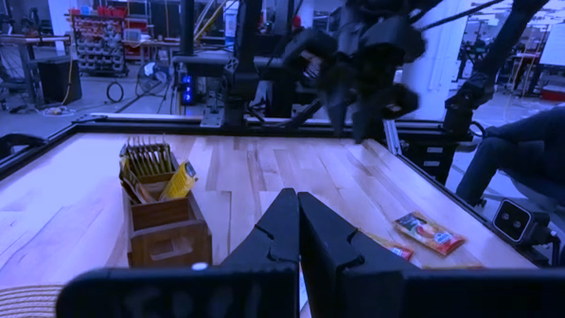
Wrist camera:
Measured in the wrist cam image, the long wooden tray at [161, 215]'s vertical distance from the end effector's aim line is 14.7 cm down.
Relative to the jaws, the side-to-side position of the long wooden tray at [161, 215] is 14.7 cm to the left.
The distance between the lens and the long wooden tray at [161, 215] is 37.4 cm.
